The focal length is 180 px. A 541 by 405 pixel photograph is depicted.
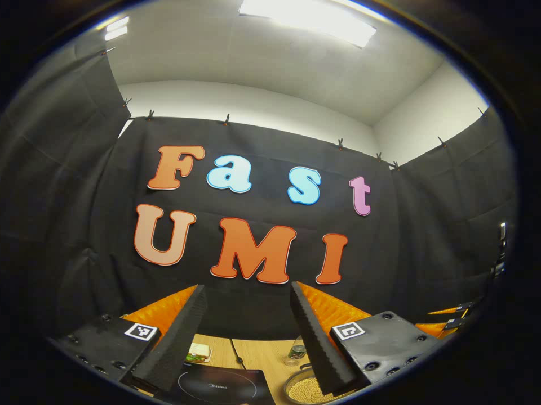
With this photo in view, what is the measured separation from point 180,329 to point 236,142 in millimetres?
1092

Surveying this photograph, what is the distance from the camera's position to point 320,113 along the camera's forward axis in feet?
8.305

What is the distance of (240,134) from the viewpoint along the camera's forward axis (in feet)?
3.500

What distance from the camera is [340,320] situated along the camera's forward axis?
0.081m

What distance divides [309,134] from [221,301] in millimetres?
2387

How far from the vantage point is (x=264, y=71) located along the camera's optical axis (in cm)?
212.3

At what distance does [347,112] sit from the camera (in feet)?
8.734

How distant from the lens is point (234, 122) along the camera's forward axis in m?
1.231

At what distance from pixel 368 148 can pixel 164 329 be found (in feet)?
10.117

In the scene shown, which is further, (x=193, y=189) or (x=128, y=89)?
(x=128, y=89)

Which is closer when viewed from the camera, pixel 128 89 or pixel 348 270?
pixel 348 270

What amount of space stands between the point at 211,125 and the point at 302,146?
0.625 metres

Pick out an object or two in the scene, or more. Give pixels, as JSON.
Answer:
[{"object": "cooktop", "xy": [222, 385]}, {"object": "pot", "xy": [303, 387]}]

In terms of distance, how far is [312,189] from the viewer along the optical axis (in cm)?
94.0

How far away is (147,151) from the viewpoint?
88.5cm

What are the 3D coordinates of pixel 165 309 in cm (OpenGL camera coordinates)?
(-6.6, -8.1, -8.4)

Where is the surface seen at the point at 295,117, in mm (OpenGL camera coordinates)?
(411, 1413, -2369)
